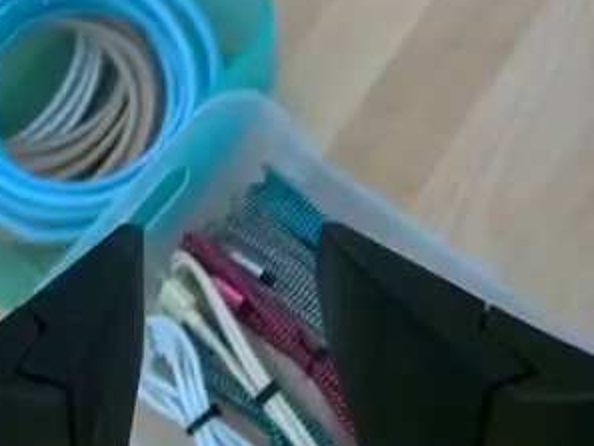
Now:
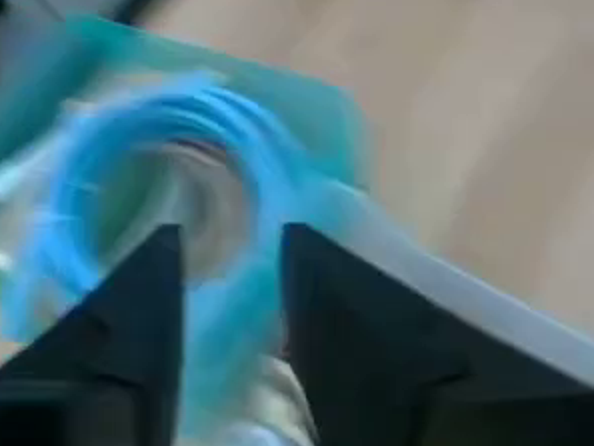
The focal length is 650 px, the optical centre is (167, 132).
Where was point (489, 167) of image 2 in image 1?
[393, 69]
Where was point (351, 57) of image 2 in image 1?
out of view
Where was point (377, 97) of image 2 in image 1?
out of view
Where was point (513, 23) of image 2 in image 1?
out of view
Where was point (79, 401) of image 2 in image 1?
on the gripper
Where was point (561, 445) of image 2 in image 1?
on the gripper
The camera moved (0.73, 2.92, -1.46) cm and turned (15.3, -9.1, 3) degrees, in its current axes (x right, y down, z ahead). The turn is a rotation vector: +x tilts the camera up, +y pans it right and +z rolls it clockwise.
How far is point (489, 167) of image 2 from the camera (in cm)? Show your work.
Match in image 1: (393, 69)
Lens distortion: small
Without the rotation = (393, 69) rotated by (-15.3, 9.1, -3) degrees = (520, 230)
Shift in y = 230 - 167 = 63 px
Pixels from centre = 230 - 132 = 98 px
Depth = (focal length × move down - pixels from centre × move ahead) / shift = (650 × 2.92 - 98 × (-1.46)) / 63 = (1898 - (-143.08)) / 63 = 2041.08 / 63 = 32.4 cm
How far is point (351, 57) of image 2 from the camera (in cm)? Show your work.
Match in image 1: out of view, so can't triangulate
Depth ≈ 41.4 cm
